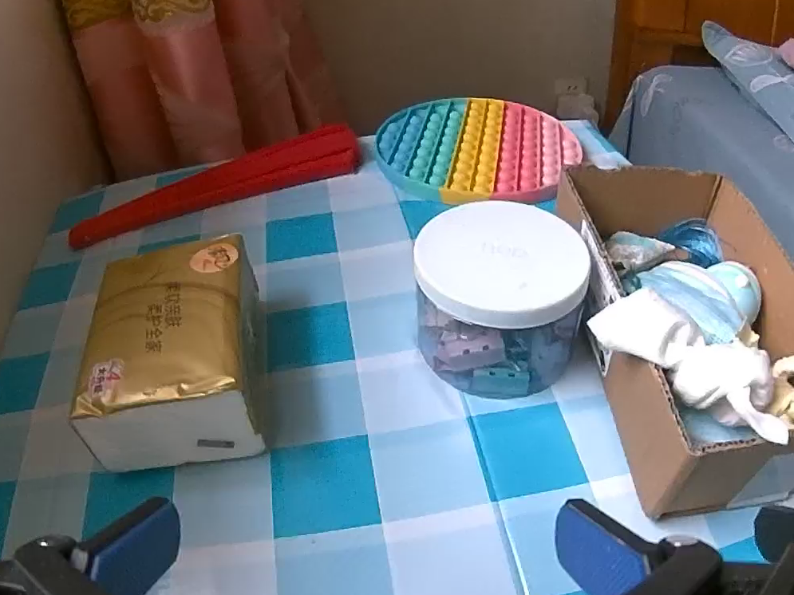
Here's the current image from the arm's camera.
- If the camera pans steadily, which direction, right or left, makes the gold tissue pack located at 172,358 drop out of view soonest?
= right
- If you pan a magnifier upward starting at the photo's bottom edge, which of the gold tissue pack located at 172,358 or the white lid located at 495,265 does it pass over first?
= the gold tissue pack
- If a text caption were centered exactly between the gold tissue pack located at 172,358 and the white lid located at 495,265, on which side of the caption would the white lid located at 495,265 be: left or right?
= right
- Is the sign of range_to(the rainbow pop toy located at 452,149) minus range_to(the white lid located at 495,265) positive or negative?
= positive
